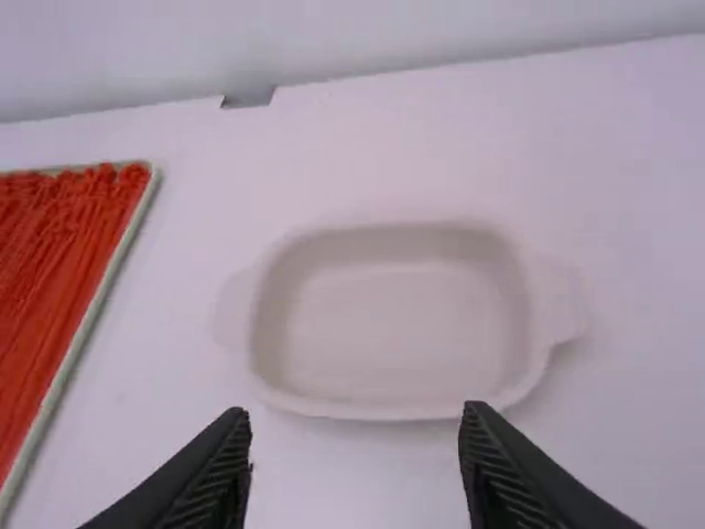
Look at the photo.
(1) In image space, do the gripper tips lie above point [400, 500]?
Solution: Yes
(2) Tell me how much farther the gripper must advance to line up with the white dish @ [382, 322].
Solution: 19.7 cm
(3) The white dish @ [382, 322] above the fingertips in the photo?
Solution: Yes
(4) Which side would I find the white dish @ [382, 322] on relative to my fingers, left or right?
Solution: Right
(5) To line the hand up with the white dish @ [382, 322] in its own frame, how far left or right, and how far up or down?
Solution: Right by 1.9 cm, down by 10.0 cm
